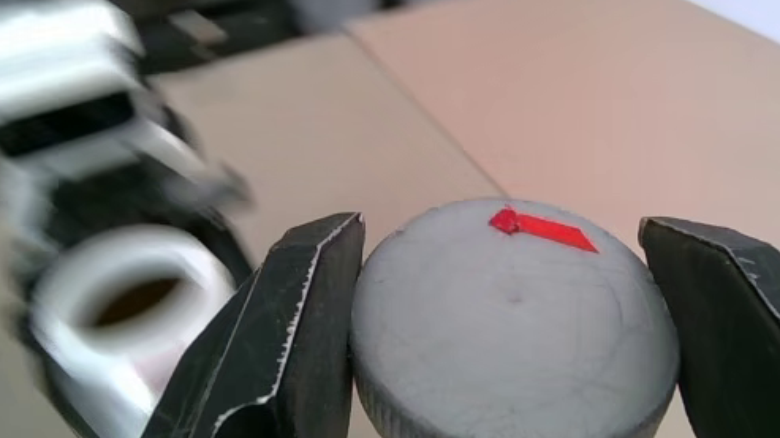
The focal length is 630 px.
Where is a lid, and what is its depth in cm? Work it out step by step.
Location: (511, 342)
Edges: (352, 351), (677, 351)
Apparent size = 677 - 352 = 325 px
Actual size: about 4.3 cm
Depth = focal length * actual size / apparent size = 630 * 4.3 / 325 = 8.3 cm
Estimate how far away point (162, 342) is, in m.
0.15
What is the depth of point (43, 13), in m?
0.16
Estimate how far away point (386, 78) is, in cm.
63.8
